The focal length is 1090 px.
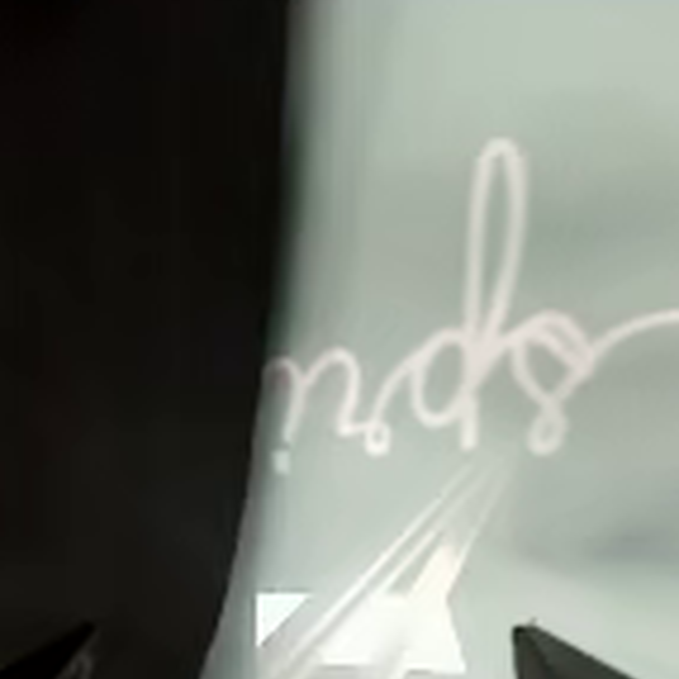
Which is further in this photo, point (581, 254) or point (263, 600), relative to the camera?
point (263, 600)

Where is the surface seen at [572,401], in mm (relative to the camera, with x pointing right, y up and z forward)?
(35, -9, 163)

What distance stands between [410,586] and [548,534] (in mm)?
31

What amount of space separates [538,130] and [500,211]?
1.3 cm

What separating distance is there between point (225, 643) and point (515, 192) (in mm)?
118

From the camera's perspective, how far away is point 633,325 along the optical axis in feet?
0.504

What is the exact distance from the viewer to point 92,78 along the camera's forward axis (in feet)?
0.604

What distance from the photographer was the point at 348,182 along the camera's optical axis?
168mm

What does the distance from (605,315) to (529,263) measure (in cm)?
1.3

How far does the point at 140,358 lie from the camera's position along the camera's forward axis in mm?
200

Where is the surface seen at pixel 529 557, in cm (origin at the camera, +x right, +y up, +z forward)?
(3.1, -3.6, 17.8)

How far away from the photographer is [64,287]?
7.96 inches

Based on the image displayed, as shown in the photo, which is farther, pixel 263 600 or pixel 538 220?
pixel 263 600

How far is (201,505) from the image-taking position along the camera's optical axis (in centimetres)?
20.9

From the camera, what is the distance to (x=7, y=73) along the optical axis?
19.3 centimetres

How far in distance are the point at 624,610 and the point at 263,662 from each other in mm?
81

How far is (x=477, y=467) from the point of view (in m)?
0.176

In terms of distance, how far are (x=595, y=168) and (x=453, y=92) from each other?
0.023 meters

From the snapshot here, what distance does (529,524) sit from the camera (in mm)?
176

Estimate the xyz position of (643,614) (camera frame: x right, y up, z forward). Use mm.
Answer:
(48, -44, 171)
